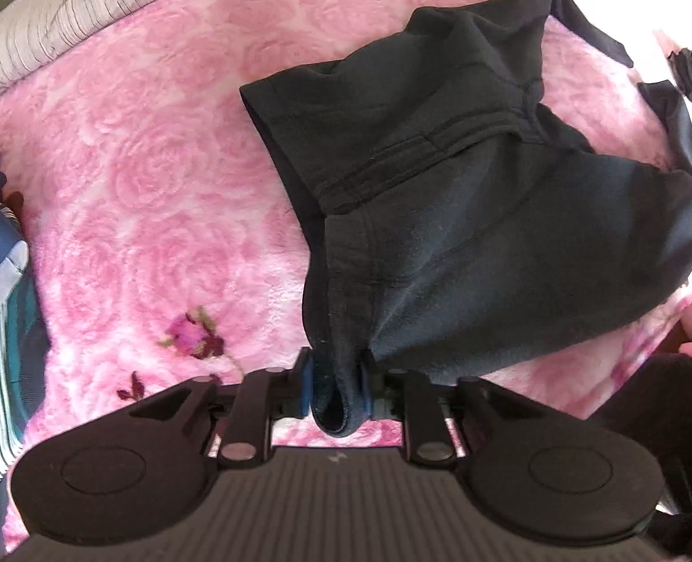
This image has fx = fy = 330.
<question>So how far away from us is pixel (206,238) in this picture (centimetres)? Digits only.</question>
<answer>25.1</answer>
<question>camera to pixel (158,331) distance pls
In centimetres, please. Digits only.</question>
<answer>22.4</answer>
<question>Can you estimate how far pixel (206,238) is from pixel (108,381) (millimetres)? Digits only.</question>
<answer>145</answer>
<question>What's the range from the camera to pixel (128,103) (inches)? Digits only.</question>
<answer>11.7</answer>
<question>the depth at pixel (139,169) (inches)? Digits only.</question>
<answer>10.7</answer>
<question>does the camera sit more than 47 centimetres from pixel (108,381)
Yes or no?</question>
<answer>No</answer>
